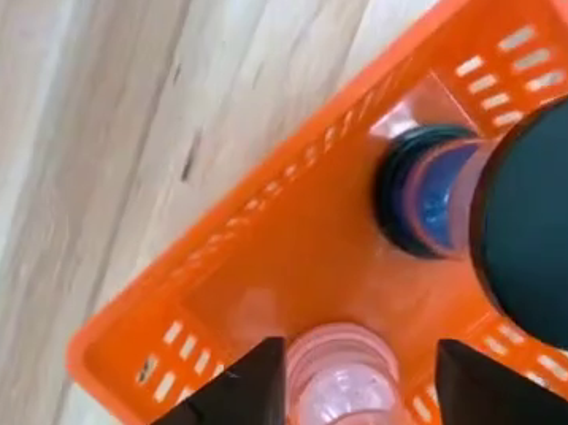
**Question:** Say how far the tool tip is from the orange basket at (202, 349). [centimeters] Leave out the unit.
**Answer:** 8.9

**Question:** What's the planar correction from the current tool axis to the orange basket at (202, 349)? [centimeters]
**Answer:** 5.0 to the left, 3.4 down

